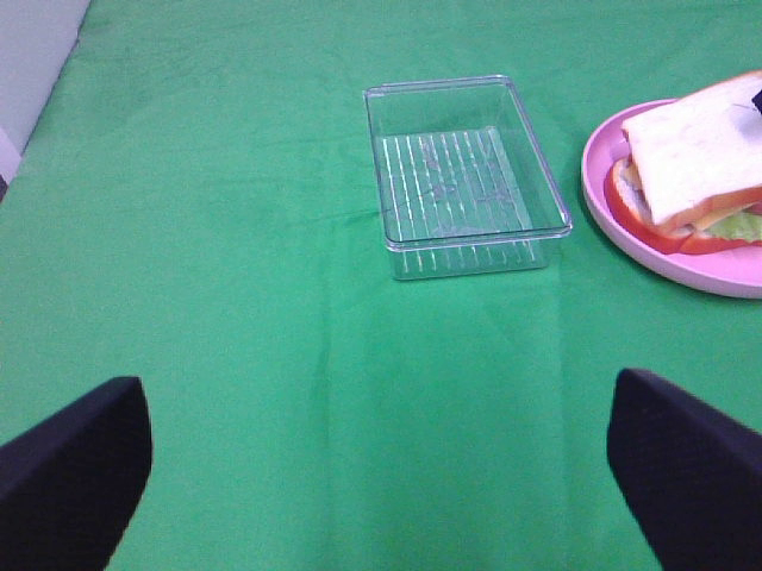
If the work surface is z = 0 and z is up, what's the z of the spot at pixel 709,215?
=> Its height is 3.2 cm.
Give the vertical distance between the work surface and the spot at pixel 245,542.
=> Its height is 0.0 cm.
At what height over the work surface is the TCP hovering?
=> I'd estimate 24.4 cm.
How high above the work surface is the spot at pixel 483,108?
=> It's 2.1 cm up.
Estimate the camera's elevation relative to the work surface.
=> It's 35.8 cm up.
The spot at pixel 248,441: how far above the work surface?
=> It's 0.0 cm up.
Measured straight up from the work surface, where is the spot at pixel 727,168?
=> It's 5.9 cm up.
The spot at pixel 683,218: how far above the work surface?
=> It's 3.1 cm up.
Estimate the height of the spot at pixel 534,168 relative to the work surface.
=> Its height is 3.6 cm.
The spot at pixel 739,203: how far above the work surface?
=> Its height is 4.5 cm.
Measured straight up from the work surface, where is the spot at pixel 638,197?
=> Its height is 2.3 cm.
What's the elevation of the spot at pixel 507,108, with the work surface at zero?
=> It's 3.3 cm up.
